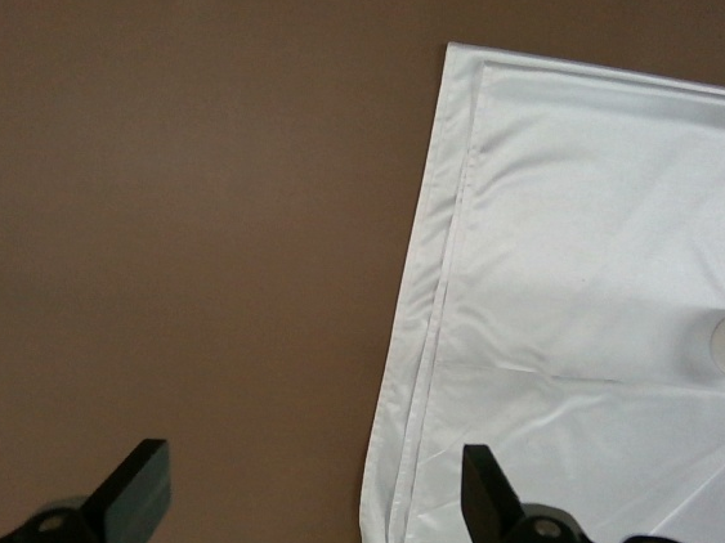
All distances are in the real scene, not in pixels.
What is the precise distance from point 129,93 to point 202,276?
231mm

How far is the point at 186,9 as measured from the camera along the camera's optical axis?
0.569m

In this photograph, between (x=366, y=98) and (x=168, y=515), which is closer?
(x=366, y=98)

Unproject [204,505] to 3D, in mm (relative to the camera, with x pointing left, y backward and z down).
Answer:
(207, -638, 306)

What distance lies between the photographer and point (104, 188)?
0.591 metres

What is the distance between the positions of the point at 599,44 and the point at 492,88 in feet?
0.429

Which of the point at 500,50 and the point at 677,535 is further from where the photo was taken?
the point at 677,535

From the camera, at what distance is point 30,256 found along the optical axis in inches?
23.58

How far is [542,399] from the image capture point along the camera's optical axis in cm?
62.4

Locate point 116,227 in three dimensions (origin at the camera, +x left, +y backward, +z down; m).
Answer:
(0.299, -0.596, -0.054)

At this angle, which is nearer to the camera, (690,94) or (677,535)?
(690,94)

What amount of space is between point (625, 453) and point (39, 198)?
31.22 inches

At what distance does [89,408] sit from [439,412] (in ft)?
1.462

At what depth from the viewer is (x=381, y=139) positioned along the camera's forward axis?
589 millimetres

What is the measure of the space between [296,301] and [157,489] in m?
0.469

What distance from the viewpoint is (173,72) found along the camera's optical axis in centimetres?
57.7

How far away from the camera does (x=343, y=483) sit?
25.04 inches

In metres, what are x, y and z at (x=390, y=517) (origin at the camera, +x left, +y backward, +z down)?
(-0.036, -0.633, 0.316)

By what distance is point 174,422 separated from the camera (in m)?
0.625

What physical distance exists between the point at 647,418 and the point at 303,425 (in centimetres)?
43.2

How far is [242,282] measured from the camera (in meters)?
0.606
